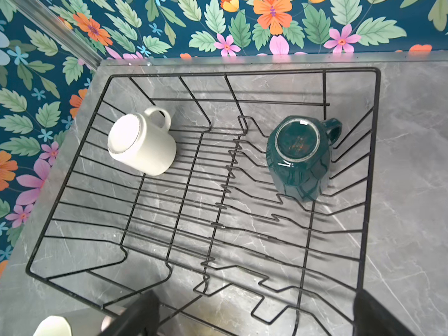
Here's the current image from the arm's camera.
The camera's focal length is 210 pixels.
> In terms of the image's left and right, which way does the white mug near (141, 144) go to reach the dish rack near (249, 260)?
right
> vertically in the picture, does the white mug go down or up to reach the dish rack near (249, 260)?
down
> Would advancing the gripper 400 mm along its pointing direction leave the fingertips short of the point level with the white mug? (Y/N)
N.
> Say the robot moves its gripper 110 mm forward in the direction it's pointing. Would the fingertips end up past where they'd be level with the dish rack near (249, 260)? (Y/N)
N.
